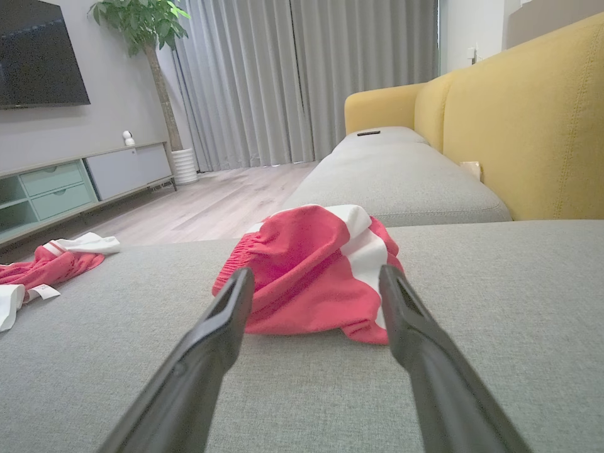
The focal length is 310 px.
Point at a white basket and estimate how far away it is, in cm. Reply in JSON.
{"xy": [181, 156], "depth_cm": 339.0}
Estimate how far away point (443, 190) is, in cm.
73.3
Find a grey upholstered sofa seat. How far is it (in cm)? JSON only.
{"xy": [570, 301], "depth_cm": 27.3}
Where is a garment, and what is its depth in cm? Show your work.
Position in the image: (315, 253)
Endpoints: (302, 333), (312, 205)
Apparent size = sqrt((312 - 302)**2 + (333 - 205)**2) = 128 px
Real size ~ 10.4 cm
Distance = focal length * real size / apparent size = 310 * 10.4 / 128 = 25.2 cm
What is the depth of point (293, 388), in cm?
23.0
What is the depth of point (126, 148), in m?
2.569
